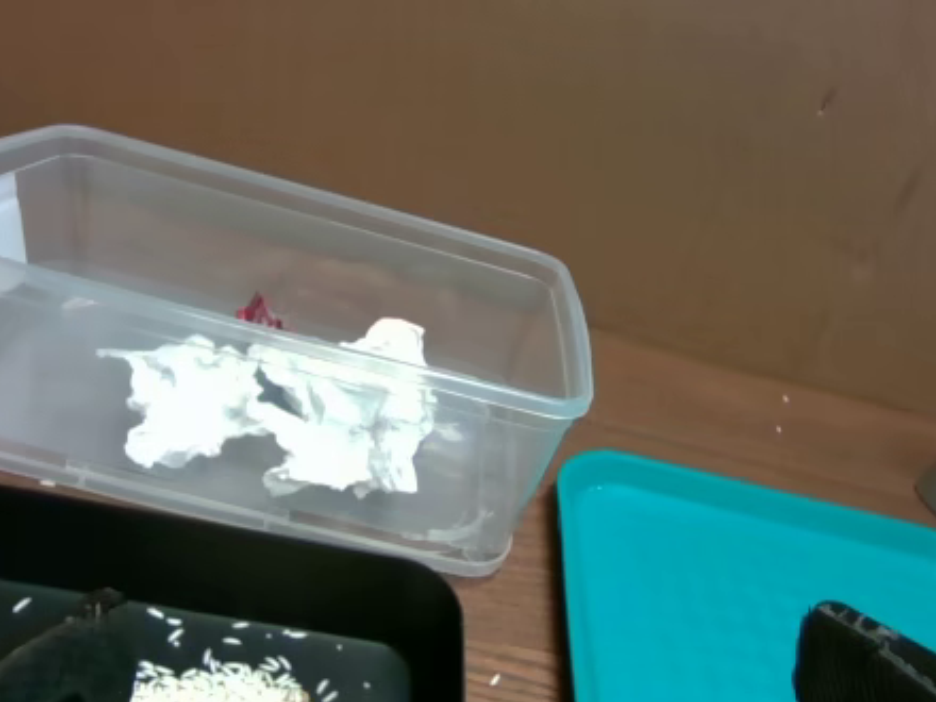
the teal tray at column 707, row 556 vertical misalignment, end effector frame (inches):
down by 8
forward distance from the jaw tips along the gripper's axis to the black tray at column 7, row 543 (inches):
5
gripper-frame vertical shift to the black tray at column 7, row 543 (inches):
down by 4
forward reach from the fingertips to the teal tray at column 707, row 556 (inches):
10
